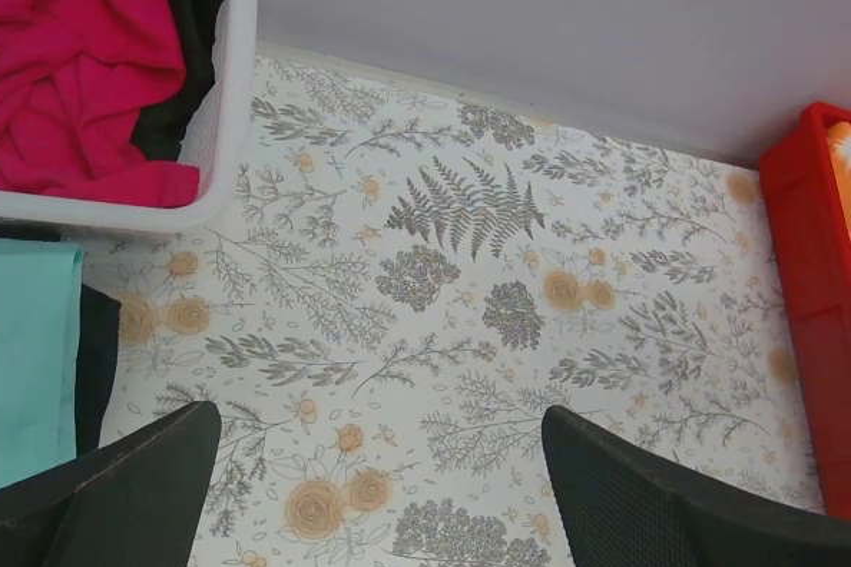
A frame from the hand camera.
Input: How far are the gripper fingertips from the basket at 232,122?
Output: around 24.8 cm
